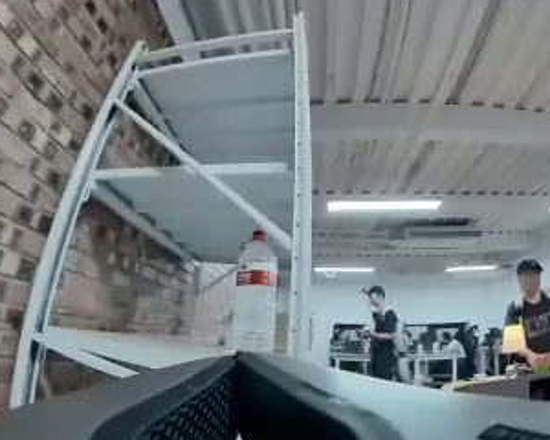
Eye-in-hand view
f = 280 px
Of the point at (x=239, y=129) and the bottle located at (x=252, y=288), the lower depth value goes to the bottle located at (x=252, y=288).
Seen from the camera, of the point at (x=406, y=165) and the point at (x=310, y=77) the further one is the point at (x=406, y=165).
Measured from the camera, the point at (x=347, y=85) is 7 feet away.
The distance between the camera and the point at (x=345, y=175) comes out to 11 feet.
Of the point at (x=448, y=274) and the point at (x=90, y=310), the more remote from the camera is the point at (x=448, y=274).
